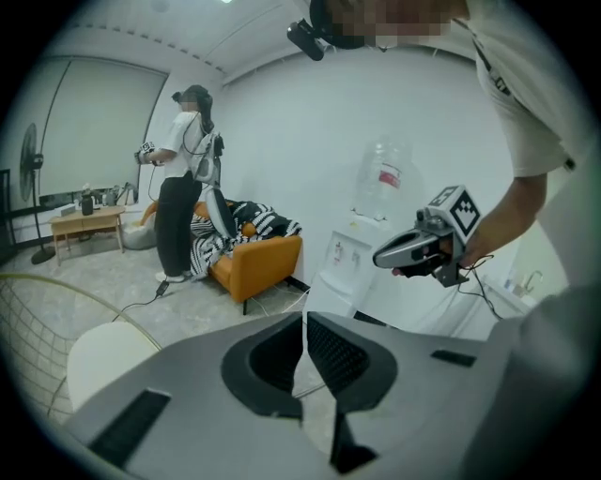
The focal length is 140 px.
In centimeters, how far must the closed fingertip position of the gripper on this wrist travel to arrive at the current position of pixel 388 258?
15.9

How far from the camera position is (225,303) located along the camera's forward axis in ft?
3.309

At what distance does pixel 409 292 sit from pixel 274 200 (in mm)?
1534

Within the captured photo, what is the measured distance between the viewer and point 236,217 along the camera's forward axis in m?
1.188

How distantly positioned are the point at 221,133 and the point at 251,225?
83.00 inches

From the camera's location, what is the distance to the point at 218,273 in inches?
35.30

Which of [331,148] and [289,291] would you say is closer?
[331,148]

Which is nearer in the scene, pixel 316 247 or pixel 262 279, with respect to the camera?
pixel 262 279

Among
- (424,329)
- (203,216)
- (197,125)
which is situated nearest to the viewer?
(197,125)

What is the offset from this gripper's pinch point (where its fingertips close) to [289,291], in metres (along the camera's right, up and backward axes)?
(-0.163, -0.491, -1.294)

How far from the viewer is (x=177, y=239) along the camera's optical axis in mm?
909

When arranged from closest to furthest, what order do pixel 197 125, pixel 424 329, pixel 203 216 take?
1. pixel 197 125
2. pixel 424 329
3. pixel 203 216

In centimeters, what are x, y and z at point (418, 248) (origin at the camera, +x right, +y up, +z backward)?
(17.4, -1.6, -18.4)

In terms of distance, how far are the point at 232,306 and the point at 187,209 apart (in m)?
0.840

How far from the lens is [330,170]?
1147mm

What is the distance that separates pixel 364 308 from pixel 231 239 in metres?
1.286

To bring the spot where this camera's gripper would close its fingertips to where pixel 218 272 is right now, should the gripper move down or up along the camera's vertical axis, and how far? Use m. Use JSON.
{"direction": "down", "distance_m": 0.187}

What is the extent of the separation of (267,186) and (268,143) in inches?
20.45

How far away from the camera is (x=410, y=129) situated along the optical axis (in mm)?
783

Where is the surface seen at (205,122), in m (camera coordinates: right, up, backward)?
(-0.750, 0.878, -0.758)

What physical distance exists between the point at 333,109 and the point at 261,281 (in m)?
1.648

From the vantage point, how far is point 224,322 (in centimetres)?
84.6

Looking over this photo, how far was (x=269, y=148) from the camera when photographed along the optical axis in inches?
56.94

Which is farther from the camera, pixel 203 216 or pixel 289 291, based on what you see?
pixel 203 216

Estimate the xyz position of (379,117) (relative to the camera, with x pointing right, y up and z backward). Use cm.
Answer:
(61.5, 99.5, -87.5)

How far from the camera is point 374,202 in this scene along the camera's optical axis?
73.1 centimetres

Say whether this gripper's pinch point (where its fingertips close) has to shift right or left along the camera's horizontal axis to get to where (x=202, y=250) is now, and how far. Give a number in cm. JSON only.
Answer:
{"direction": "left", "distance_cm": 80.5}
